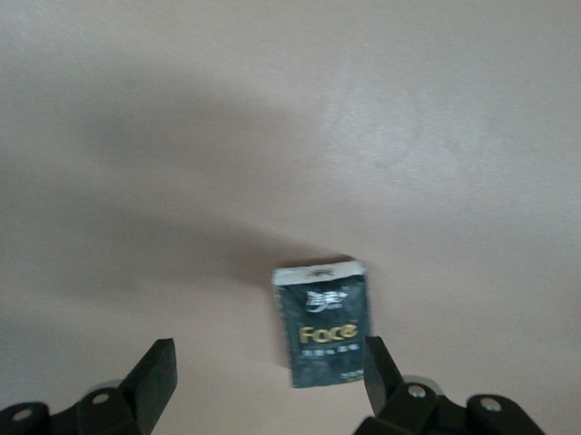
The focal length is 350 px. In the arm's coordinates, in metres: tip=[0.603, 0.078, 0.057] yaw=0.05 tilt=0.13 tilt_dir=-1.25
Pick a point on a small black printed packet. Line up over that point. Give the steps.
Small black printed packet: at (323, 323)
Going straight down, the gripper lands at: (271, 291)
Gap right in the image ≈ 0.030 m
Gap up in the image ≈ -0.006 m
Image right, in the arm's axes = (cos(yaw), sin(yaw)) = (cos(0.05), sin(0.05)) = (0.999, 0.050)
Image up, in the arm's axes = (-sin(yaw), cos(yaw)) = (-0.050, 0.999)
Move = gap right × image right + gap up × image up = 0.030 × (0.999, 0.050) + (-0.006) × (-0.050, 0.999) = (0.030, -0.004) m
Goal = tip + move = (0.603, 0.078) + (0.030, -0.004) = (0.633, 0.074) m
Length of the move = √(0.030² + (-0.004)²) = 0.030 m
Lined up already (within 0.02 m)? 0.030 ≥ 0.02, so no
